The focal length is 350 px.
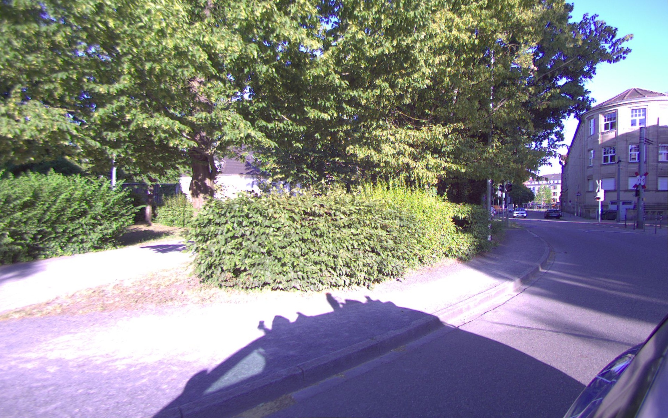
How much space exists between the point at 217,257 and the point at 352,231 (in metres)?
2.11

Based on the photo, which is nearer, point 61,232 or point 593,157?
point 61,232

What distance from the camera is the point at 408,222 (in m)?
6.64

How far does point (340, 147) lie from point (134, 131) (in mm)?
3801

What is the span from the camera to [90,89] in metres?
3.68

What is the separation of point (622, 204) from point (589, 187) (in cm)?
1545

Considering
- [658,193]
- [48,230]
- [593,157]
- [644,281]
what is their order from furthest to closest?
[593,157]
[658,193]
[48,230]
[644,281]

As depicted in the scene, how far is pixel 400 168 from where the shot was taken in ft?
36.1

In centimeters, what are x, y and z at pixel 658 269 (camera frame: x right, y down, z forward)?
(800, 151, 838)

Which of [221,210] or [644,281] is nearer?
[221,210]

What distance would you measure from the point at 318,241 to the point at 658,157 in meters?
59.2

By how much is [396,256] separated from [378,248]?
598 millimetres

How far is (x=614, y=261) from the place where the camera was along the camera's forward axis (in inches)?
383

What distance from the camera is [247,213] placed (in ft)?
16.7

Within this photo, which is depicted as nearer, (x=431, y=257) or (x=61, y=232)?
(x=431, y=257)

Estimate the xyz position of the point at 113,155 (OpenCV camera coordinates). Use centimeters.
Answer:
(-324, -71, 519)

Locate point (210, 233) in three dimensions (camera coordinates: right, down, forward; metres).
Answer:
(-1.75, 0.41, 5.05)

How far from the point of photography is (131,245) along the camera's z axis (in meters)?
11.1

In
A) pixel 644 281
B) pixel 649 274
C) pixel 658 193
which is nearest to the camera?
pixel 644 281

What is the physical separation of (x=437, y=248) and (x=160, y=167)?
6.01 metres

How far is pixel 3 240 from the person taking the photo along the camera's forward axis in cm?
746

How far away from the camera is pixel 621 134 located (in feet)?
155

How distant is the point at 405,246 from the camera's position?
233 inches
